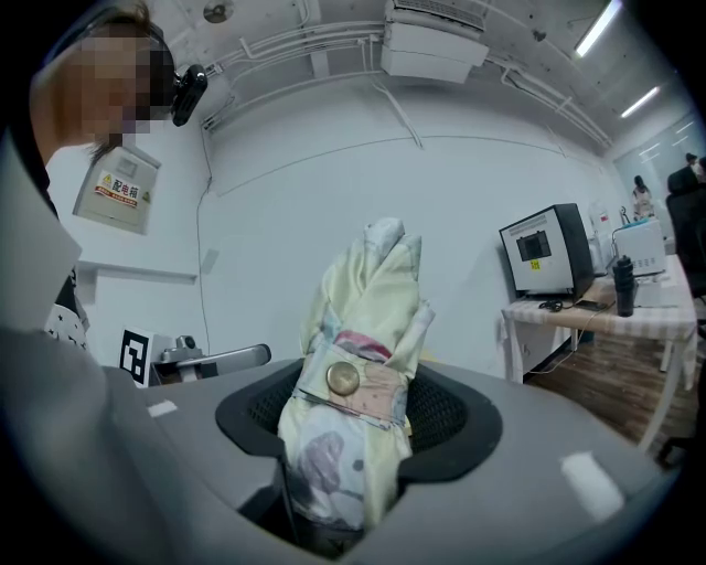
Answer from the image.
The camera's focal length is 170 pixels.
Q: nearer the camera? the spot at pixel <484, 364> or the spot at pixel <393, 128>
A: The spot at pixel <484, 364>.
Q: What's the distance to the spot at pixel <260, 319> from the camera position?
A: 38.5 in.
Q: Check whether the distance from the camera to the spot at pixel <232, 226> exceeds 86 in. Return a boolean.
A: False
Q: From the camera's point of view, is the spot at pixel <425, 150> more than 27 in away? Return a boolean.
A: True
